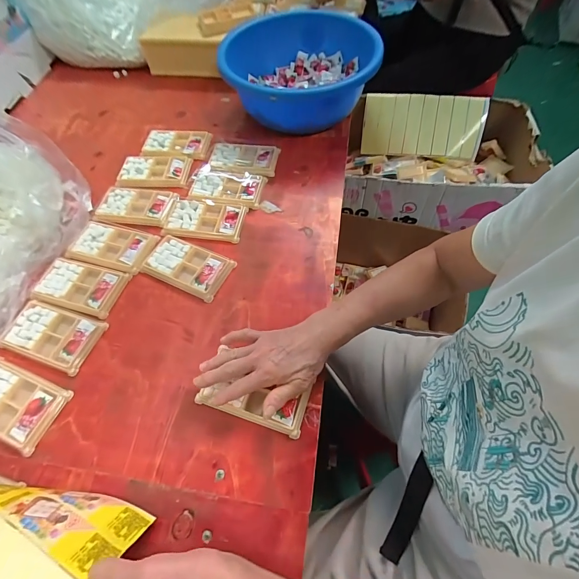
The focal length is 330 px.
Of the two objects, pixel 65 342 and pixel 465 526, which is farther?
pixel 65 342

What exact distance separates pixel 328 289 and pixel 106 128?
61.7 cm

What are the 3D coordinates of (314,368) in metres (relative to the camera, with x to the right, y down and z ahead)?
(0.031, 0.095, 0.389)

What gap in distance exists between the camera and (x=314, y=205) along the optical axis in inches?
23.06

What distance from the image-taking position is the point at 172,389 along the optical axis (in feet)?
1.412

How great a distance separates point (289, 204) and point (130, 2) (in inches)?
29.05

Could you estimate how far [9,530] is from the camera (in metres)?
0.289

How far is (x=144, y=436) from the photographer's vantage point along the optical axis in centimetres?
40.1

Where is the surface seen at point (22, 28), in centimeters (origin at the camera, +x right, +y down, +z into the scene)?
(-66.3, -64.8, 80.7)

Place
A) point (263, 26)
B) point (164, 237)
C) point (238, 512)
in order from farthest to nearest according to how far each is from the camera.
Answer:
point (263, 26)
point (164, 237)
point (238, 512)

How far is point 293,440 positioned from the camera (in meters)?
0.394

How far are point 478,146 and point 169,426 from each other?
105.9 cm

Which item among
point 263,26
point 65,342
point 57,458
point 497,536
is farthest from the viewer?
point 263,26

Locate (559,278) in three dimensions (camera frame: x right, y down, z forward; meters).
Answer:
(0.194, -0.008, 0.234)

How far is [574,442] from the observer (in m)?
0.203

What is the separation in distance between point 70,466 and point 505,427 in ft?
1.525

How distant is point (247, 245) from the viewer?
54.2 cm

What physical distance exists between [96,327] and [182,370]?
0.148 m

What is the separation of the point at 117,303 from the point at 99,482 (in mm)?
243

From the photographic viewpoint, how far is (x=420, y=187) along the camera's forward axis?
0.769 meters

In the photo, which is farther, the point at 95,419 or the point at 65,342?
the point at 65,342

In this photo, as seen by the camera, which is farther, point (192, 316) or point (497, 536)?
point (192, 316)

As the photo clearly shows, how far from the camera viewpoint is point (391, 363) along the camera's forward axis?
55.9 cm
